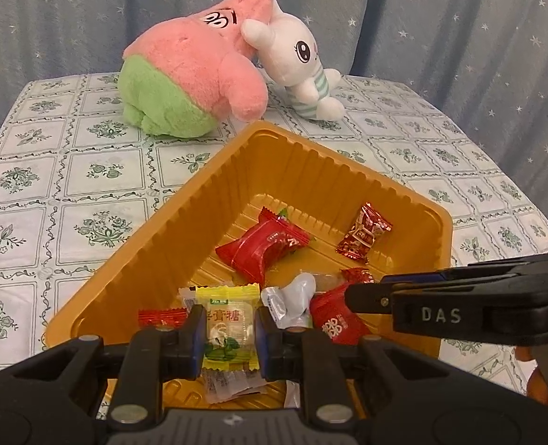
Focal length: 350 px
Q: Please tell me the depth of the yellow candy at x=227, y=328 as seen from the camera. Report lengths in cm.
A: 14.0 cm
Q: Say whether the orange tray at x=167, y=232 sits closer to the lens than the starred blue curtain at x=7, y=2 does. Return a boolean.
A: true
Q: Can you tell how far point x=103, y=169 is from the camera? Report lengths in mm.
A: 339 mm
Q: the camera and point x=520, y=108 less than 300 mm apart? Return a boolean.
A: false
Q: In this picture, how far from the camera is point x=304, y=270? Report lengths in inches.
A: 12.0 in
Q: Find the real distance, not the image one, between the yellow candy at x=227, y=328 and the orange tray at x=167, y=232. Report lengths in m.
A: 0.110 m
